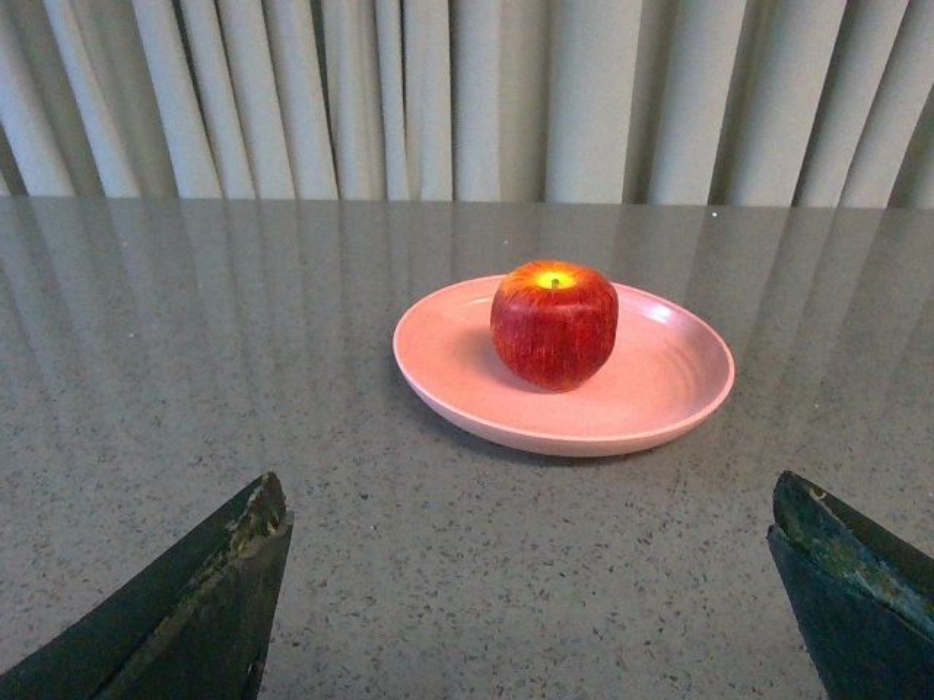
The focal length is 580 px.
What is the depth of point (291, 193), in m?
0.716
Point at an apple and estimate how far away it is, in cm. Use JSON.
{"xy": [553, 325], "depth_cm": 30.0}
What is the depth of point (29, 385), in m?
0.342
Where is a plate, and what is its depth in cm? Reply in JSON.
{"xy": [660, 388], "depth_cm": 34.0}
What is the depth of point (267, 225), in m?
0.625
